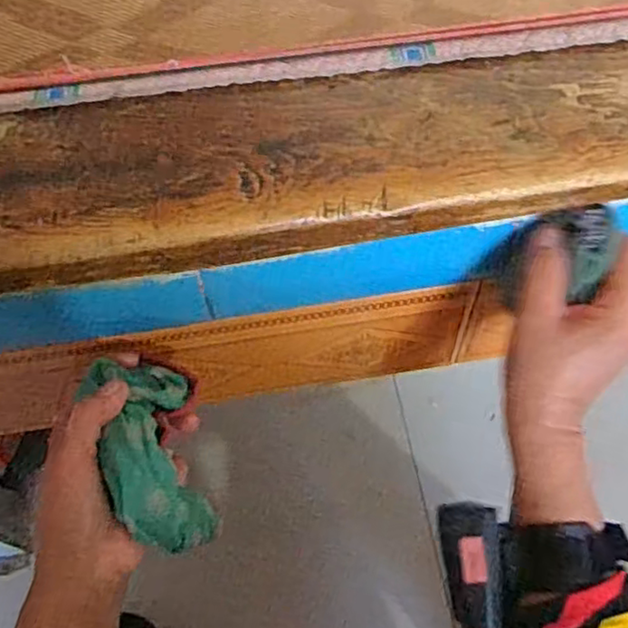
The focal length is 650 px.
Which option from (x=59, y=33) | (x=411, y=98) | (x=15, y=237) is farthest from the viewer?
(x=59, y=33)

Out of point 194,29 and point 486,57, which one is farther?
point 194,29

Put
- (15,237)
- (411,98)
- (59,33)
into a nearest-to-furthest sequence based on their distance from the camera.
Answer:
(15,237) → (411,98) → (59,33)

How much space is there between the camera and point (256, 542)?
91.2cm

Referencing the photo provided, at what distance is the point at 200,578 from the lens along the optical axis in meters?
0.877

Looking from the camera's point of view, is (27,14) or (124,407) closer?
(124,407)

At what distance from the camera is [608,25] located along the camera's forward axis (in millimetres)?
401

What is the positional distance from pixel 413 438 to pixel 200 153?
73.0 centimetres

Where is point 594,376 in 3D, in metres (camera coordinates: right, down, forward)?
(0.163, 0.036, 0.380)

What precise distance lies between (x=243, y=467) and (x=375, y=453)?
194 millimetres

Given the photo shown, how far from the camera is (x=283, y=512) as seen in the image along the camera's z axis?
0.931 m

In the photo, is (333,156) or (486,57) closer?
(333,156)

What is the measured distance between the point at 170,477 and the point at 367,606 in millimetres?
616

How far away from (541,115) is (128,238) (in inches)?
9.55

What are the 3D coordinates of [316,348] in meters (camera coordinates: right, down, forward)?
(0.002, 0.027, 0.500)

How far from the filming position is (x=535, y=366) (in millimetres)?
383

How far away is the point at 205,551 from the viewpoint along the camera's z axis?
884 mm

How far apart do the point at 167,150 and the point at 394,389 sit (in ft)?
2.317

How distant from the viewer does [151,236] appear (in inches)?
13.61

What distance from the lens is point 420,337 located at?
509mm

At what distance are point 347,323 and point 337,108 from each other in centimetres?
15.8

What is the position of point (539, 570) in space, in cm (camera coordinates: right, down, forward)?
(12.7, 14.4, 36.7)

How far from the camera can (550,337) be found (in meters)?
0.380
